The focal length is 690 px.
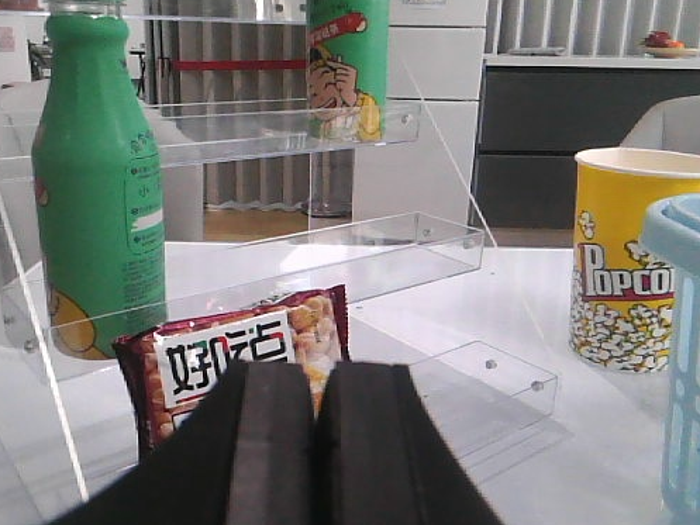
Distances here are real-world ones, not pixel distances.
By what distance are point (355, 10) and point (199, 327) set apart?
281mm

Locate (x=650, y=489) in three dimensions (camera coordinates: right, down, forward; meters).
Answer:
(0.190, 0.144, 0.452)

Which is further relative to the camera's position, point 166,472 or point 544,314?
point 544,314

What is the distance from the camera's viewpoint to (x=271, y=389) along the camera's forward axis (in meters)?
0.103

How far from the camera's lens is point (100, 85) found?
34.4 cm

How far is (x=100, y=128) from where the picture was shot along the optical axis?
0.344m

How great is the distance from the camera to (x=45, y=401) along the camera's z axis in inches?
20.65

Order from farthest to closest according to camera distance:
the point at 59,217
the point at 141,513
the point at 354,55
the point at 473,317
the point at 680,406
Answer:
1. the point at 473,317
2. the point at 354,55
3. the point at 680,406
4. the point at 59,217
5. the point at 141,513

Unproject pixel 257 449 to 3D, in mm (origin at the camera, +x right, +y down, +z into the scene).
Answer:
(-12, 24, 87)

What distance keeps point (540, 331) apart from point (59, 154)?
49.1cm

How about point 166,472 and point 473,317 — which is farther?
point 473,317

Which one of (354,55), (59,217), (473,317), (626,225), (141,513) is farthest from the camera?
(473,317)

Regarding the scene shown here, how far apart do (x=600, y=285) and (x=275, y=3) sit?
0.368 m

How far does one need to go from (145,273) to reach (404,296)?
429mm

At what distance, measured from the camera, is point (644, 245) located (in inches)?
14.68

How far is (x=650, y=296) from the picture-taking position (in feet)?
1.888

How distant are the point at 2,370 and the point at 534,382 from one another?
0.440 metres

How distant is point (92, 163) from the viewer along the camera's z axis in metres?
0.343

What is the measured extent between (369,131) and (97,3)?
0.256 meters

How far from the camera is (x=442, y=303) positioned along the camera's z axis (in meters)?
0.751

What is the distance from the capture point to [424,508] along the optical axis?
0.078 metres

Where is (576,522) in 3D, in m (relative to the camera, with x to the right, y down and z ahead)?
(0.133, 0.153, 0.418)

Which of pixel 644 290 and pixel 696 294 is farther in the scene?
pixel 644 290
